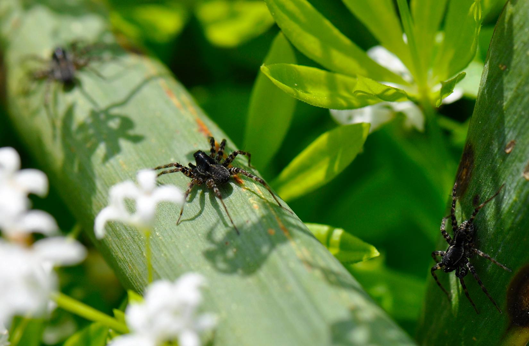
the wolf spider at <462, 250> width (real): 0.01 m.
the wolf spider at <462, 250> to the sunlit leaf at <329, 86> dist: 0.03 m.
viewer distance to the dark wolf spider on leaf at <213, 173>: 0.11 m.
